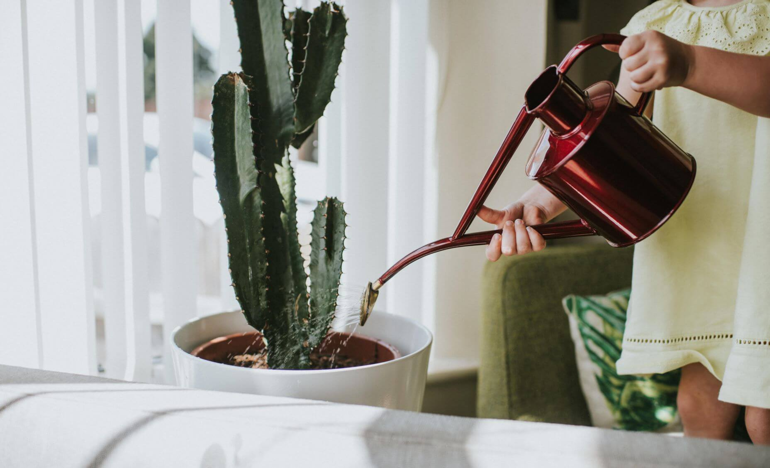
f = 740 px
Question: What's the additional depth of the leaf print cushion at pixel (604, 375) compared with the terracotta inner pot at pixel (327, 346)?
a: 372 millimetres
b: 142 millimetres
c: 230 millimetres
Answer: a: 372 millimetres

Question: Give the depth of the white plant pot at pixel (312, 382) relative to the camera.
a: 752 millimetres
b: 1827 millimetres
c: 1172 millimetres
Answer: a: 752 millimetres

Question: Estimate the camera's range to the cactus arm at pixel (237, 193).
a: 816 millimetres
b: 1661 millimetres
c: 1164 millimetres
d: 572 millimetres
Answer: a: 816 millimetres

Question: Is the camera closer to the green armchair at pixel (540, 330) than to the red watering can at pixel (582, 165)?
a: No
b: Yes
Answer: a: No

